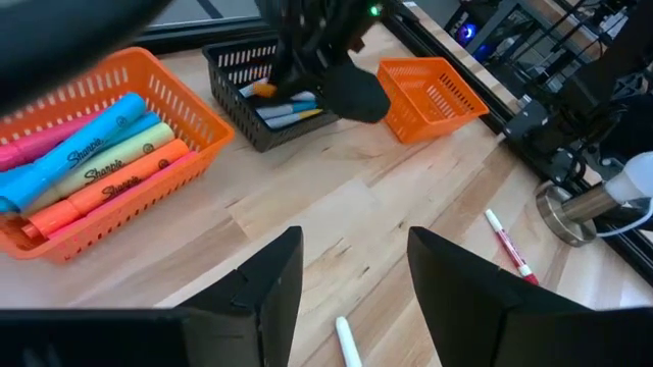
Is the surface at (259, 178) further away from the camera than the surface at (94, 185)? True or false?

true

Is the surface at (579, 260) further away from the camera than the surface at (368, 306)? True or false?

true

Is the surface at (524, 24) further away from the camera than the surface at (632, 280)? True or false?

true

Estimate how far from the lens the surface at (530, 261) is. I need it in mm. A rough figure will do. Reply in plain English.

The camera is 418 mm from the surface at (530, 261).

